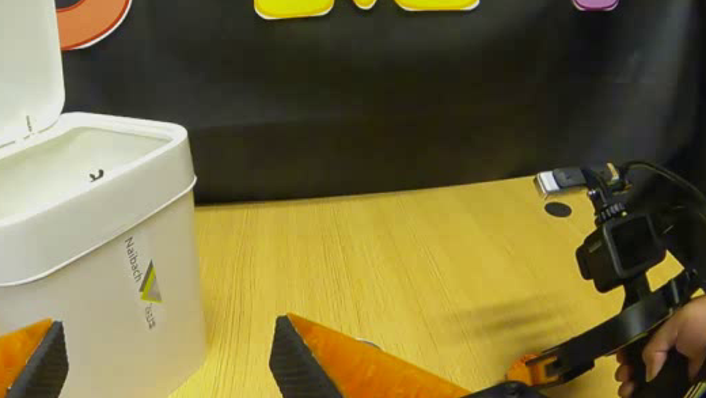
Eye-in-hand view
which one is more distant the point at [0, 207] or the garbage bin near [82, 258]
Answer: The point at [0, 207].
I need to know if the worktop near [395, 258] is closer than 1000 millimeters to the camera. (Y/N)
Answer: Y.
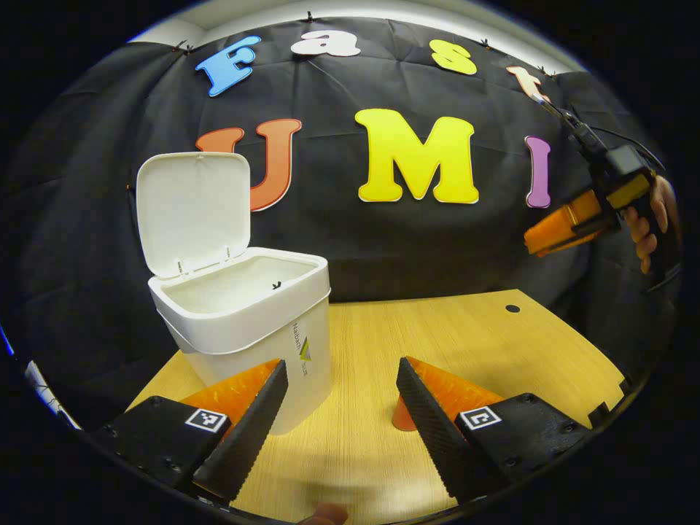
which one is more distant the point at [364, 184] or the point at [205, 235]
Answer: The point at [364, 184].
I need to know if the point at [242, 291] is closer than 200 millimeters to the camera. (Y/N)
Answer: N.
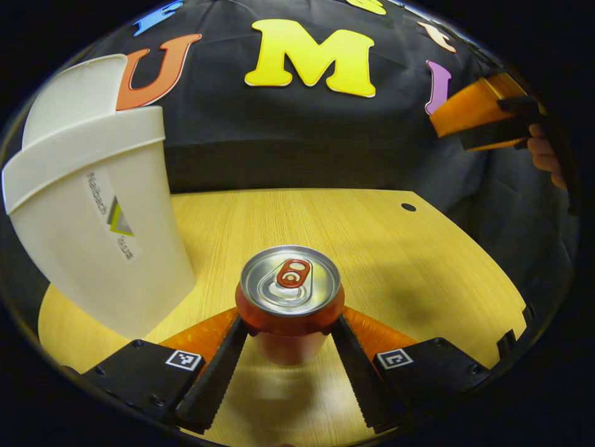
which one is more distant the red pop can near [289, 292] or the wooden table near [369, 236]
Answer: The wooden table.
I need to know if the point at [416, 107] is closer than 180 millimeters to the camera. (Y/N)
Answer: N.
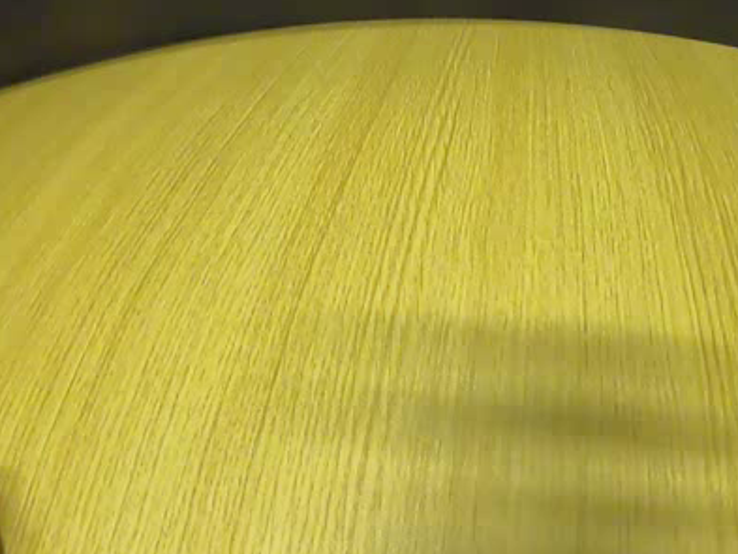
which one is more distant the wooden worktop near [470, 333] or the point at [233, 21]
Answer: The point at [233, 21].
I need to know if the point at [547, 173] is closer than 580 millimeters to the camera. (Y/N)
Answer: Y.
